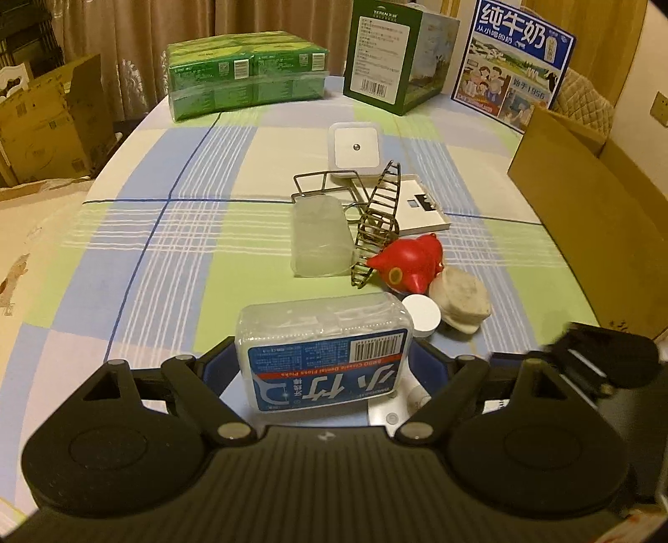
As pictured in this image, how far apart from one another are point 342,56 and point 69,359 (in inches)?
58.42

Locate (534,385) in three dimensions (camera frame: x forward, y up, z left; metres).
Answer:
(0.074, -0.036, -0.063)

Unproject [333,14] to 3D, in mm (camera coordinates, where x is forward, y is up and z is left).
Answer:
(1039, 1106, -35)

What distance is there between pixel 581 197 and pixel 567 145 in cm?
6.9

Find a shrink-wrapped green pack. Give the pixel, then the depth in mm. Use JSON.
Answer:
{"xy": [246, 75], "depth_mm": 409}

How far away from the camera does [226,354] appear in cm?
11.9

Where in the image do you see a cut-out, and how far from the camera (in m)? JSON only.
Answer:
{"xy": [418, 207], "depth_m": 0.335}

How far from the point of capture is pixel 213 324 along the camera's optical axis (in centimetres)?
22.2

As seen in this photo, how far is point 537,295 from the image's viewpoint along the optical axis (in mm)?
272

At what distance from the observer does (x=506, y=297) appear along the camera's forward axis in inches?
10.52

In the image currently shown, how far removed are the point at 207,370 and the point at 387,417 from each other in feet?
0.42

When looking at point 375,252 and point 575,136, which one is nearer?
point 375,252

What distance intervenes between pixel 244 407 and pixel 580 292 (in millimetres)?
375

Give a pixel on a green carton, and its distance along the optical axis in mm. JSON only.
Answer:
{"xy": [388, 54], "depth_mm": 425}

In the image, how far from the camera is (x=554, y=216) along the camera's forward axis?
325 millimetres

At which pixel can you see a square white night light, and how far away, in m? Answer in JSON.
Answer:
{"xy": [355, 148], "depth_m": 0.327}

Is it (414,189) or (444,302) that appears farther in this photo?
(414,189)

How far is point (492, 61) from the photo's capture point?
0.49 meters

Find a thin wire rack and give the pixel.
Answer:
[376, 228]

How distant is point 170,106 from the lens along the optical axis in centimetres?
39.9

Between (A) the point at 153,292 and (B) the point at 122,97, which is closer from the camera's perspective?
(A) the point at 153,292

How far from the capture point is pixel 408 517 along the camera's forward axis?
0.121 ft
